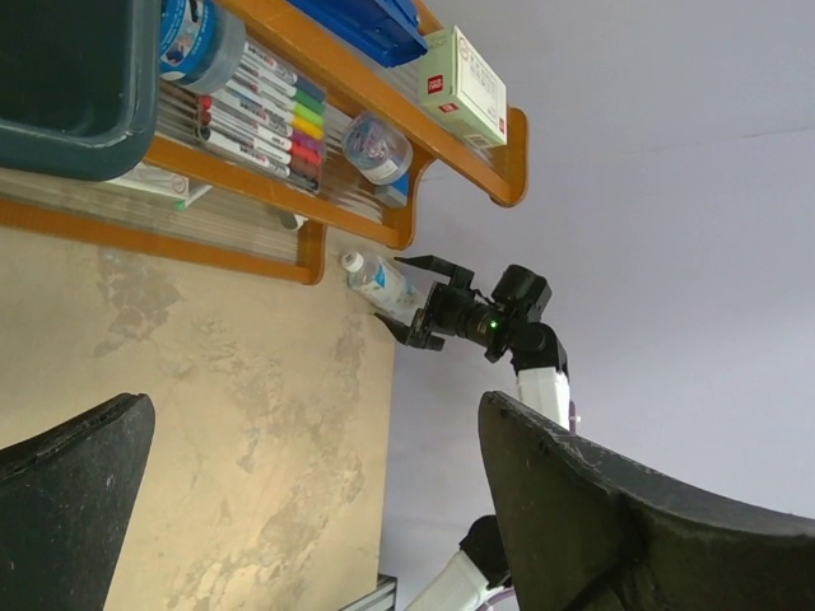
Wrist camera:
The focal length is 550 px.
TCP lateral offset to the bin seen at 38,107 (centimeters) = left: 9.2
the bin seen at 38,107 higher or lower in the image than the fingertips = higher
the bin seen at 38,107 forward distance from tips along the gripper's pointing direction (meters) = 0.088
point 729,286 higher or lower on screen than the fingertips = higher
